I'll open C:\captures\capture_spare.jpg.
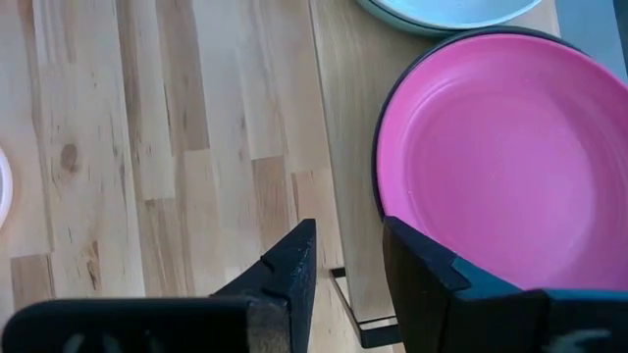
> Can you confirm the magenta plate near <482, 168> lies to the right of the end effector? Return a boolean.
True
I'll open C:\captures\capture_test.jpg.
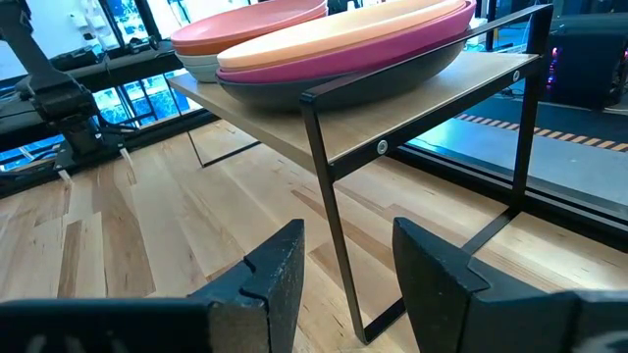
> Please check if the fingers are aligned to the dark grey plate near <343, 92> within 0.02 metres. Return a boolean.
False
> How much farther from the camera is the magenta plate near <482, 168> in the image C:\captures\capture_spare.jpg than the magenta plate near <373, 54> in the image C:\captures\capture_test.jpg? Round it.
0.05 metres
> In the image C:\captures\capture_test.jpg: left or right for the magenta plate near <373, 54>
Right
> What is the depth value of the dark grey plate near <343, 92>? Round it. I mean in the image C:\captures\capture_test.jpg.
0.17 metres
